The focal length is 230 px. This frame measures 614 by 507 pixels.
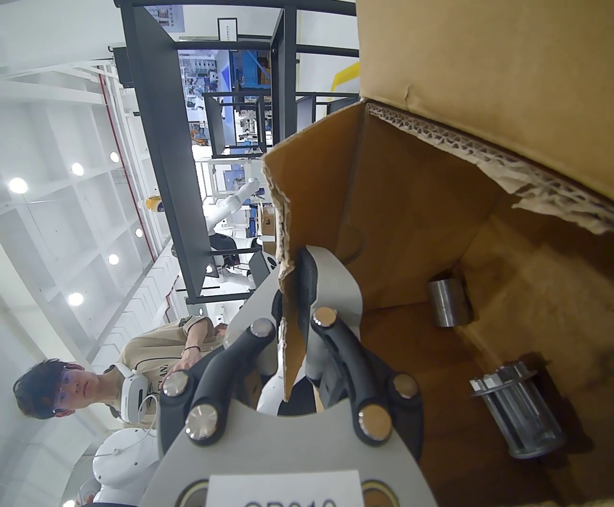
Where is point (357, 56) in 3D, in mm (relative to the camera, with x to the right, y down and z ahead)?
(222, -719, 803)

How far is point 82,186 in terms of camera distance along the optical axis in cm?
405.0

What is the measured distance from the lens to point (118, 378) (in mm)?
780

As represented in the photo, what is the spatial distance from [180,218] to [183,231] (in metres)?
0.040

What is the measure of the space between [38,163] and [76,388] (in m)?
4.473

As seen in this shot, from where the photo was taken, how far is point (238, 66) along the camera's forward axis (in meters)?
2.907

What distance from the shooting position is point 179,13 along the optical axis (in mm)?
2651

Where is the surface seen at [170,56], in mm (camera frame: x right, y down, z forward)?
(-373, -587, 654)

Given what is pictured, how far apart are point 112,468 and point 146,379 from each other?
0.379 meters

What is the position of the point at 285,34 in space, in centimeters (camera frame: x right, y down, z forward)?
(-2.4, -48.9, 48.9)

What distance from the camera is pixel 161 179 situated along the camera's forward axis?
591mm

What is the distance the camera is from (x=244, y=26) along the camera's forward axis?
290.4cm

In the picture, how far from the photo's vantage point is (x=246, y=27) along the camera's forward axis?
2.913 m

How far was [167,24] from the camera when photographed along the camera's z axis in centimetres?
270.5

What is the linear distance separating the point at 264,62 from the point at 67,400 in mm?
3702

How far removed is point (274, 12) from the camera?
2946 millimetres
